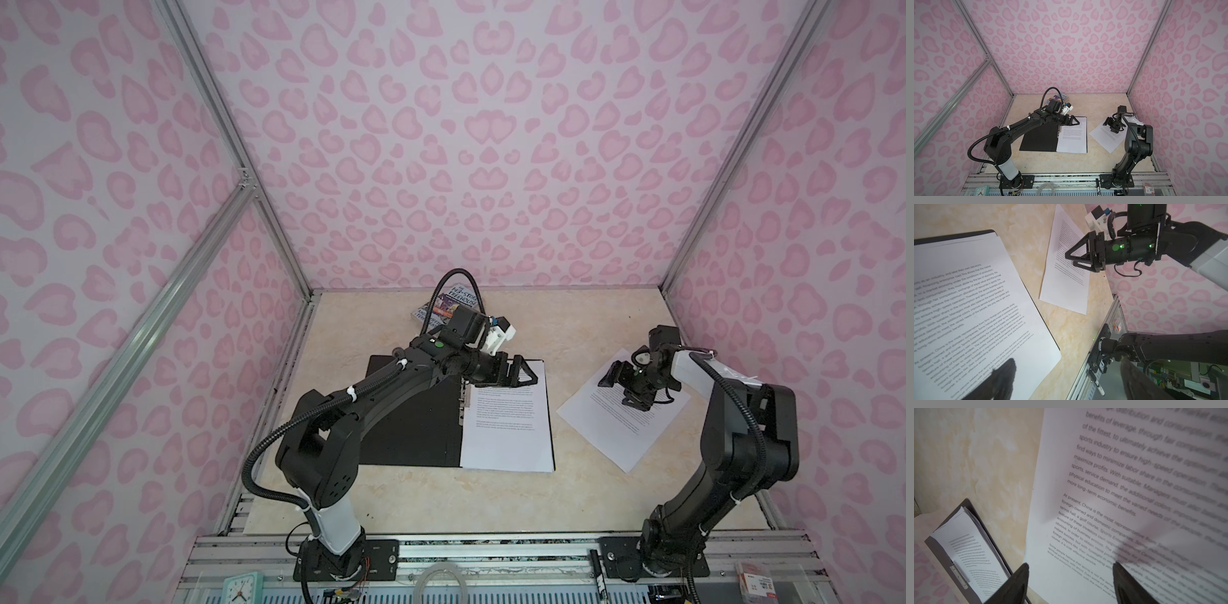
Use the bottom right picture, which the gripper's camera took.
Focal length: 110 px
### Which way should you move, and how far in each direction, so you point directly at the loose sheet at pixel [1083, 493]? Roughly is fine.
right: 13 millimeters, up: 55 millimeters

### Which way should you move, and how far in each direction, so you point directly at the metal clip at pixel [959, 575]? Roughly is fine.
left: 290 millimeters, down: 194 millimeters

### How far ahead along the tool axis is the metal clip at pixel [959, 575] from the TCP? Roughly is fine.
around 123 millimeters

